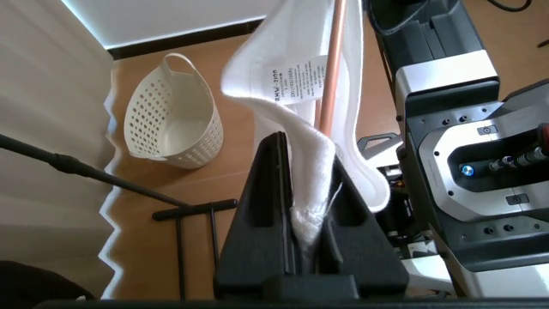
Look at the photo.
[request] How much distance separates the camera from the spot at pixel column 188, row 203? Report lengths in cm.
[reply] 124.6 centimetres.
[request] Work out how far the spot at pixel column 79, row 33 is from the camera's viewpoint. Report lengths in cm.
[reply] 116.7 centimetres.
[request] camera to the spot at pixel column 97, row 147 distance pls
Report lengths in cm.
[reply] 118.5 centimetres.
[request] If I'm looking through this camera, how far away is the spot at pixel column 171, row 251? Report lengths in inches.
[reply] 47.5 inches.
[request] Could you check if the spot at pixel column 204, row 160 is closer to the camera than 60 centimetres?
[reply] No.
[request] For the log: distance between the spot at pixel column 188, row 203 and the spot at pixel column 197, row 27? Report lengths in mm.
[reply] 854 millimetres.
